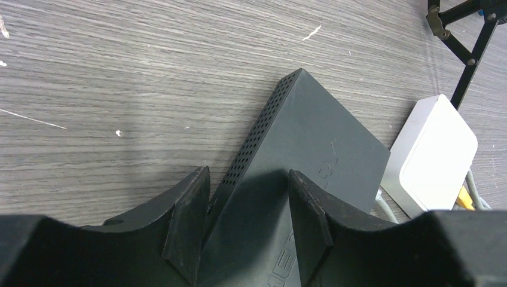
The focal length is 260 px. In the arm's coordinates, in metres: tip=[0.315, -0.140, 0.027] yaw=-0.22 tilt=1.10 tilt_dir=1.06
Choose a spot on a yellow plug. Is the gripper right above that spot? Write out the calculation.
Yellow plug: pixel (463, 200)
Going straight down, the gripper lands at: (249, 176)
Offset right in the picture ≈ 0.232 m
Offset up in the picture ≈ -0.022 m
Picture right, in the arm's axes = (cos(yaw), sin(yaw)) = (cos(-0.22), sin(-0.22)) = (0.976, -0.218)
Picture up, in the arm's axes = (-sin(yaw), cos(yaw)) = (0.218, 0.976)
Move = offset right × picture right + offset up × picture up = 0.232 × (0.976, -0.218) + (-0.022) × (0.218, 0.976) = (0.222, -0.072) m
New position = tip + move = (0.315, -0.140) + (0.222, -0.072) = (0.537, -0.212) m
Length of the move = √(0.222² + (-0.072)²) = 0.233 m
Lined up (within 0.02 m)? 0.233 ≥ 0.02, so no
